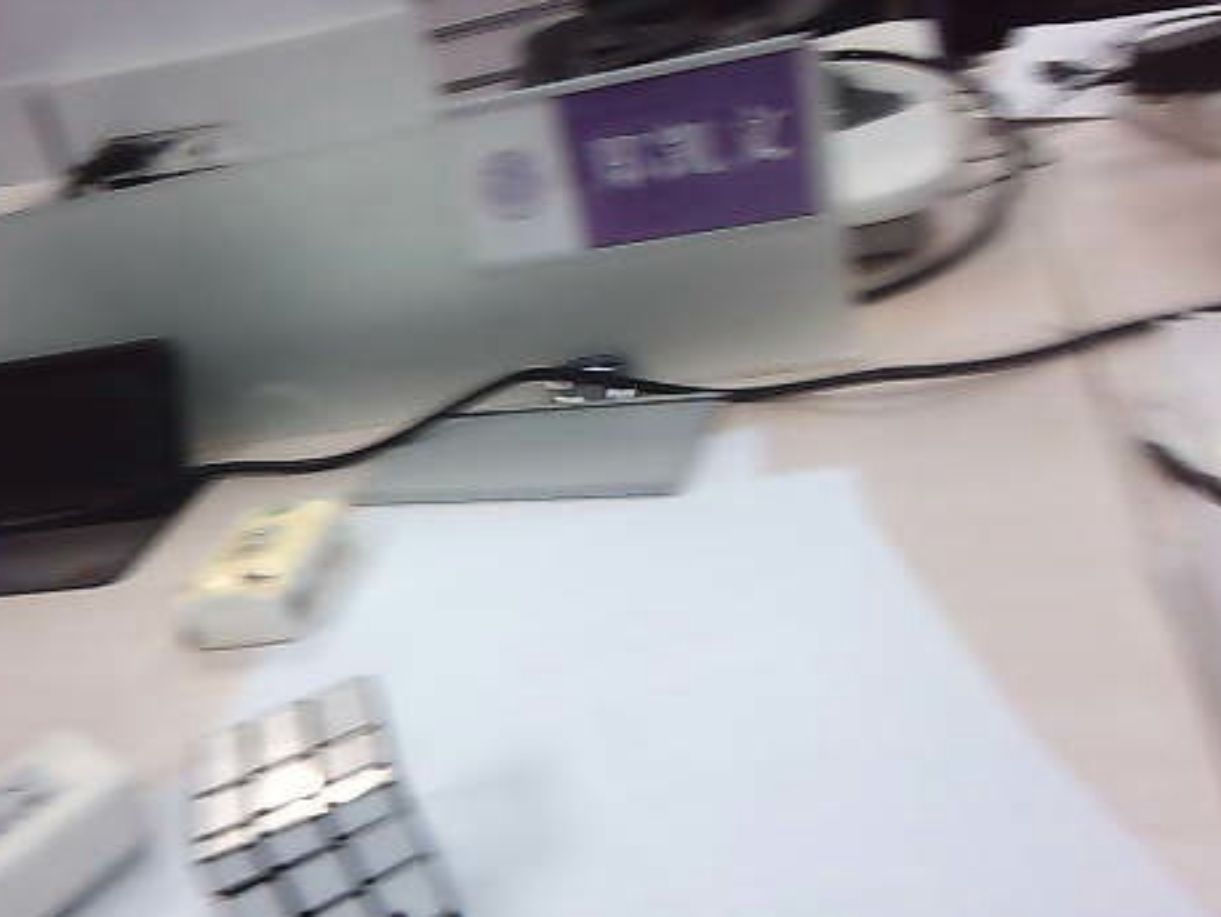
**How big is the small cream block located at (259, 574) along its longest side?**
It's 0.086 m long.

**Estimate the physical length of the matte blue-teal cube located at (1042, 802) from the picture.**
I can't tell, because I don't see any matte blue-teal cube.

